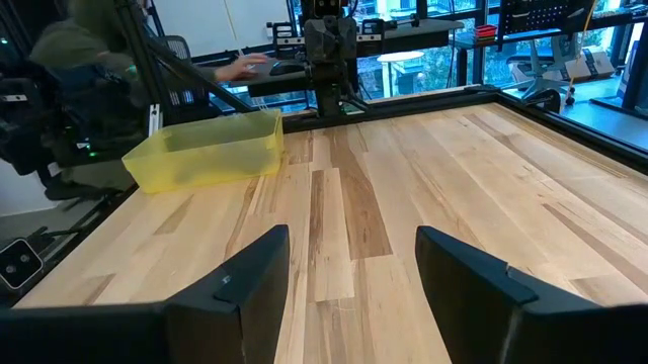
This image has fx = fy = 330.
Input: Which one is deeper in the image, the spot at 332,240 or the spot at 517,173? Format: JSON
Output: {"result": "spot at 517,173"}
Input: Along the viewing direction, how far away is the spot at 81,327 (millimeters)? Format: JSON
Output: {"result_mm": 36}
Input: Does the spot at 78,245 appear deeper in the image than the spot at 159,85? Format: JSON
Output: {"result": false}
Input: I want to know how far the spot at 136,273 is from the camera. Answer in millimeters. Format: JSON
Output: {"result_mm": 364}
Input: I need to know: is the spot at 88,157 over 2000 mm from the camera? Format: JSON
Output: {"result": false}
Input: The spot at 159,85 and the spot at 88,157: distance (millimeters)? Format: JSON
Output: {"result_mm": 266}
